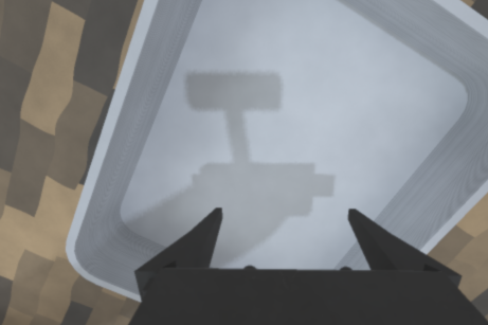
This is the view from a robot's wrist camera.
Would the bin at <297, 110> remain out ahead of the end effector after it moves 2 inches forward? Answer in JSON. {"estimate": true}
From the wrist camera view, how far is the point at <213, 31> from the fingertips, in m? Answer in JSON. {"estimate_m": 0.15}
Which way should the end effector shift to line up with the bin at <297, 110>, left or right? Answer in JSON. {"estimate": "right"}
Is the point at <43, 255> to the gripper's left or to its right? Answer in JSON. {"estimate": "left"}
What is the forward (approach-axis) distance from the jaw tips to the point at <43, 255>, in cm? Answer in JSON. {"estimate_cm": 8}
